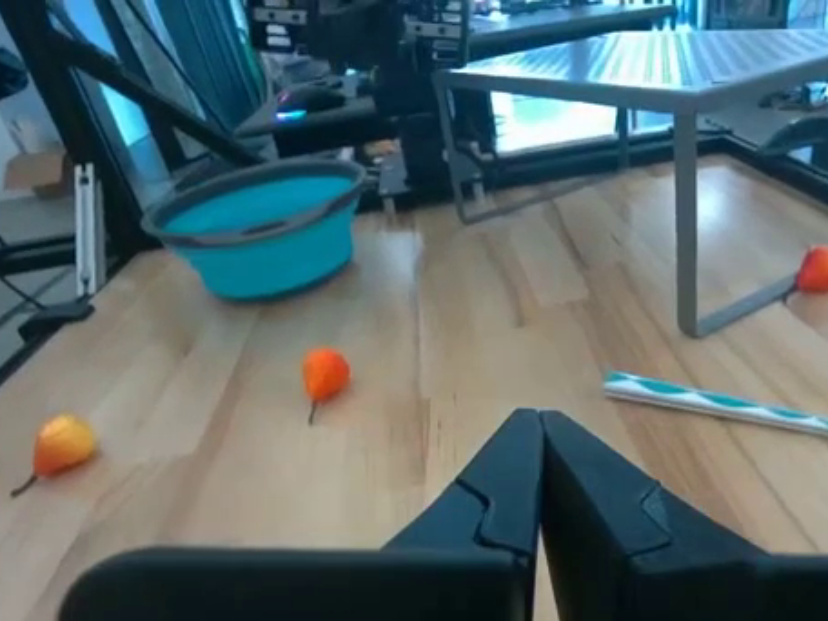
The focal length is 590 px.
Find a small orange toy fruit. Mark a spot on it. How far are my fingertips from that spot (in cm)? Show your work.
Where the fingertips would meet: at (547, 430), depth ≈ 10.9 cm
Small orange toy fruit: at (66, 438), depth ≈ 34.9 cm
Forward = object depth − fingertip depth = 34.9 − 10.9 = 24.0 cm
Right of the fingertips ≈ -26.4 cm
Down from the fingertips ≈ 4.6 cm
Total distance = √(forward² + right² + down²) = √(24.0² + (-26.4)² + 4.6²) = 36.0 cm
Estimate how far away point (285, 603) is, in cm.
3.4
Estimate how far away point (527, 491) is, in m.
0.072
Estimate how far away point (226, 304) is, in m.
0.537
